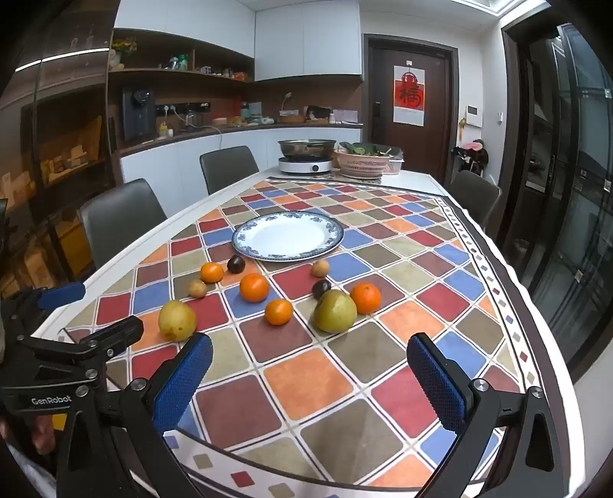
- What is the depth value of the green pear at (334,310), in millimeters? Roughly is fine. Leave out the unit.
= 242
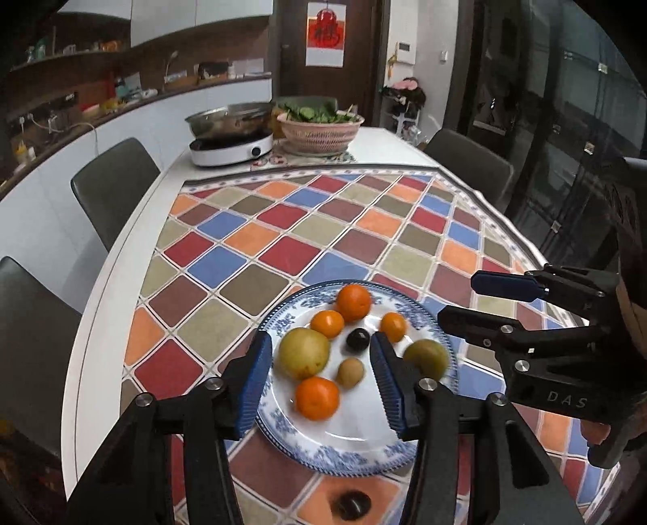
- What is the depth value of the cooker at (231,151), in millimeters? Roughly is fine. Leave out the unit.
= 541
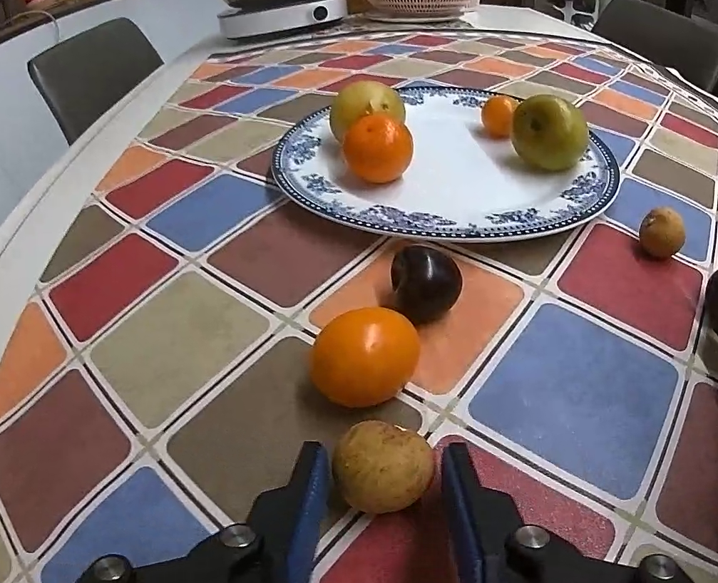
- What is the depth value of the surface at (624,108), in millimeters? Roughly is fine. Leave out the unit.
= 355
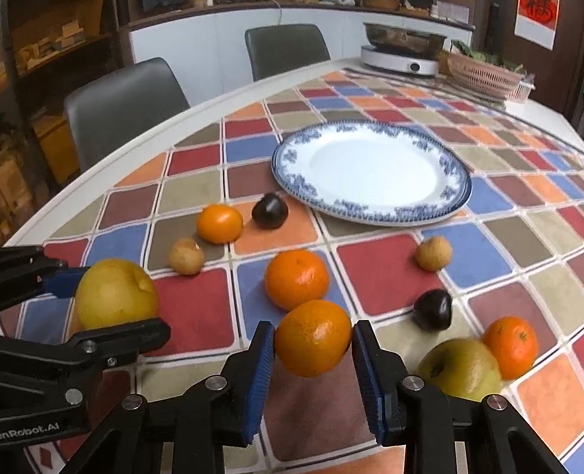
- What is the depth value of the woven basket at (482,70), in millimeters? Roughly is fine. Leave out the unit.
= 512
